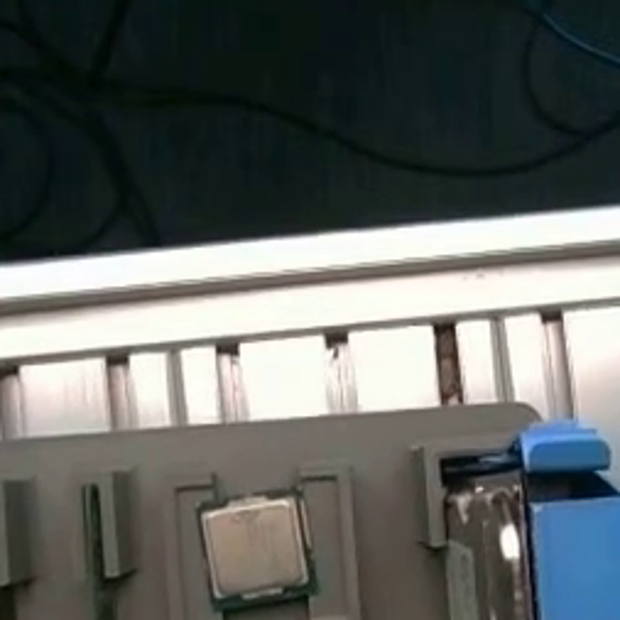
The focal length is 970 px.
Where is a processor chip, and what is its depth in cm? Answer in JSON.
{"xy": [253, 535], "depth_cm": 33.0}
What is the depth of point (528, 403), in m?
0.356
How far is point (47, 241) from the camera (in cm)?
120.0
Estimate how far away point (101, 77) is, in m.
1.211
